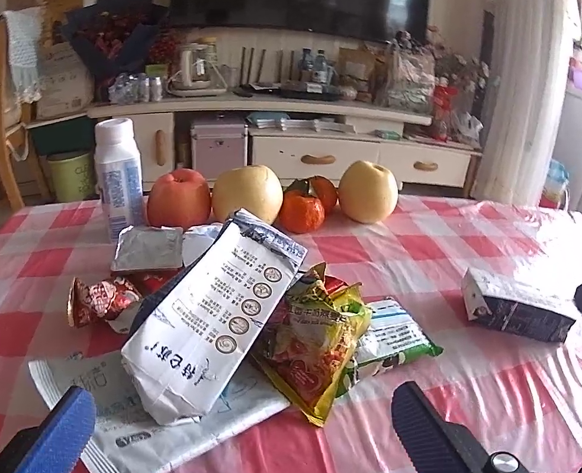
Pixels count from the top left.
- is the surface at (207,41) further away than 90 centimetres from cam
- Yes.
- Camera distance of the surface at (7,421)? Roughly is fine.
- ~17 centimetres.
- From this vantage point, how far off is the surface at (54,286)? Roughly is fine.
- ~30 centimetres.
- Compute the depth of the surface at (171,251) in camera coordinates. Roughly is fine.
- ~31 centimetres.
